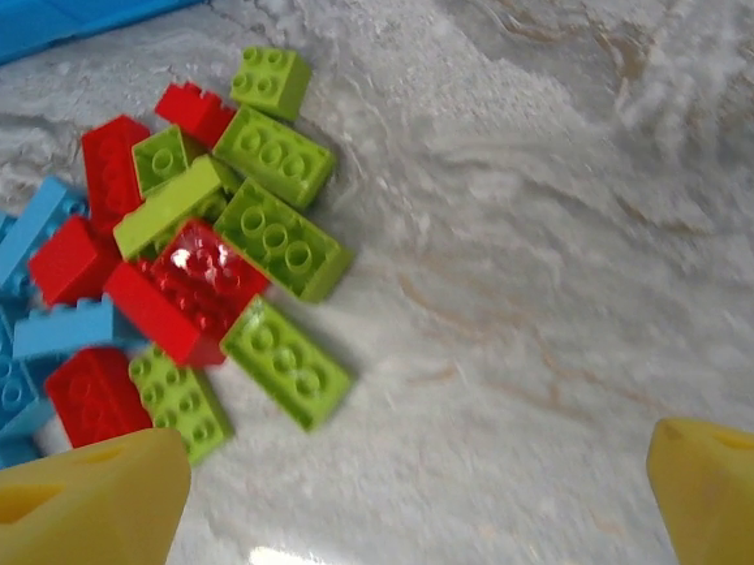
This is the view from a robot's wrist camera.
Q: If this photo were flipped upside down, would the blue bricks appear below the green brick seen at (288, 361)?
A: yes
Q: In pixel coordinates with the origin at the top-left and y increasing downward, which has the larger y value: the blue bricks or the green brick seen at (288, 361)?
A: the green brick
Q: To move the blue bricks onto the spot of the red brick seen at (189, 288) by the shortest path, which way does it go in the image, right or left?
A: right
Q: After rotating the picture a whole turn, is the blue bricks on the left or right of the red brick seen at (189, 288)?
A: left
